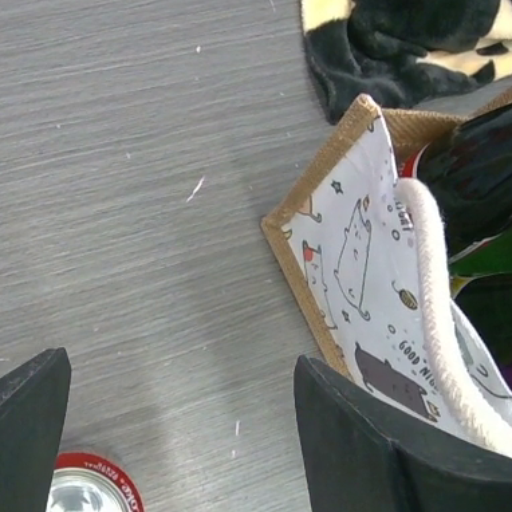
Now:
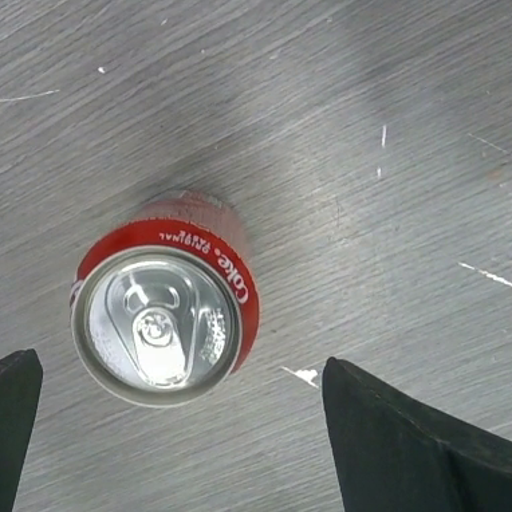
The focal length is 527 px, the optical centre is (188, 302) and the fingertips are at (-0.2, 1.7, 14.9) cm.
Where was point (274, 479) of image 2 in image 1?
out of view
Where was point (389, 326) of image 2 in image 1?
out of view
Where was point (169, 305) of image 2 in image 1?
out of view
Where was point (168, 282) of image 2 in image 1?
[84, 497]
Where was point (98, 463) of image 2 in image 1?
out of view
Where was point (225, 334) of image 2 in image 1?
out of view
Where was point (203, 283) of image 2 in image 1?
[109, 501]
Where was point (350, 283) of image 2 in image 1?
out of view
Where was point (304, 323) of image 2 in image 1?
out of view
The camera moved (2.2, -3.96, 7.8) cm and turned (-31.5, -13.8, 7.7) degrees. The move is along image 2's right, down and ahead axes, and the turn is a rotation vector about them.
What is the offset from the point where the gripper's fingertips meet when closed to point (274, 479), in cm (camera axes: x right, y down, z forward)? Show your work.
In image 1: out of view, so can't triangulate
Depth by eye ≈ 31.0 cm
Right of the camera = (x - centre x) · depth / focal length = (274 - 188) · 31.0 / 527 = 5.1 cm
Down from the camera = (y - centre y) · depth / focal length = (479 - 302) · 31.0 / 527 = 10.4 cm
From the fingertips = (right, down, depth) - fingertips = (5.1, 10.4, 31.0) - (-0.2, 1.7, 14.9) = (5.3, 8.7, 16.1) cm
Between the fingers? no
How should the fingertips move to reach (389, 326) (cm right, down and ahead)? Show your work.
In image 1: out of view, so can't triangulate
Depth by eye ≈ 27.5 cm
Right of the camera = (x - centre x) · depth / focal length = (389 - 188) · 27.5 / 527 = 10.5 cm
Down from the camera = (y - centre y) · depth / focal length = (326 - 302) · 27.5 / 527 = 1.3 cm
From the fingertips = (right, down, depth) - fingertips = (10.5, 1.3, 27.5) - (-0.2, 1.7, 14.9) = (10.7, -0.4, 12.6) cm
Between the fingers? no
